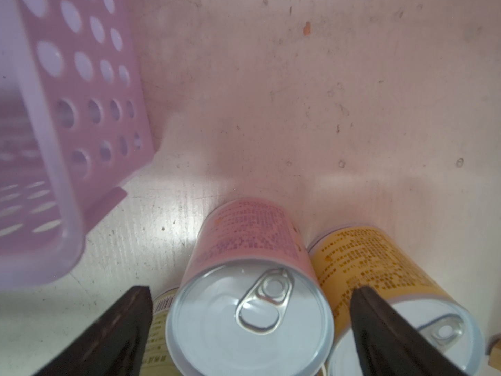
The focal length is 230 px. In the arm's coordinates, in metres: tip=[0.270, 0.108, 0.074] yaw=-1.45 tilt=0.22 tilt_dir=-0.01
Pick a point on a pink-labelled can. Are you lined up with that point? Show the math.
Pink-labelled can: at (249, 245)
Spot straight below the gripper: (257, 288)
Error right in the image: about -0.003 m
Error up in the image: about 0.015 m
Image right, in the arm's axes = (cos(yaw), sin(yaw)) = (cos(-1.45), sin(-1.45)) = (0.121, -0.993)
Image up, in the arm's axes = (-sin(yaw), cos(yaw)) = (0.993, 0.121)
Move = error right * image right + error up * image up = -0.003 * (0.121, -0.993) + 0.015 * (0.993, 0.121) = (0.015, 0.005) m
Goal = tip + move = (0.270, 0.108) + (0.015, 0.005) = (0.285, 0.113) m
Distance to move = sqrt(0.015^2 + 0.005^2) = 0.016 m
Lined up (within 0.02 m)? 0.016 < 0.02, so yes
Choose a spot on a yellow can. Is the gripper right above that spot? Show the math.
Yellow can: at (372, 259)
Spot straight below the gripper: (257, 288)
Error right in the image: about 0.066 m
Error up in the image: about -0.006 m (measured parallel to the ground, though from here the point appears above the landing spot)
Image right, in the arm's axes = (cos(yaw), sin(yaw)) = (cos(-1.45), sin(-1.45)) = (0.121, -0.993)
Image up, in the arm's axes = (-sin(yaw), cos(yaw)) = (0.993, 0.121)
Move = error right * image right + error up * image up = 0.066 * (0.121, -0.993) + (-0.006) * (0.993, 0.121) = (0.002, -0.066) m
Goal = tip + move = (0.270, 0.108) + (0.002, -0.066) = (0.272, 0.042) m
Distance to move = sqrt(0.002^2 + (-0.066)^2) = 0.066 m
Lined up (within 0.02 m)? 0.066 >= 0.02, so no
